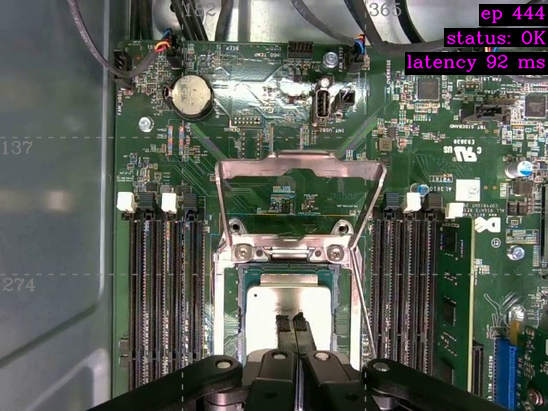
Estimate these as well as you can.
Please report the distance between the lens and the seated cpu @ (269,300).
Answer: 16.7 cm
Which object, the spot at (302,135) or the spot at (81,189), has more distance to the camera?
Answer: the spot at (302,135)
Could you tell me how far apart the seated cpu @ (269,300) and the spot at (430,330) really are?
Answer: 8.5 cm
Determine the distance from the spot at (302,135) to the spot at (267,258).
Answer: 6.6 cm
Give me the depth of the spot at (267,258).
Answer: 16.9 cm
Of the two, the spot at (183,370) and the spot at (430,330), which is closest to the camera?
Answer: the spot at (183,370)
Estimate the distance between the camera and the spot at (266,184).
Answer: 17.5 cm
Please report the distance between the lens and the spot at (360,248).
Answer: 17.5 cm
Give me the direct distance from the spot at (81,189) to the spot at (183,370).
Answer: 9.5 cm
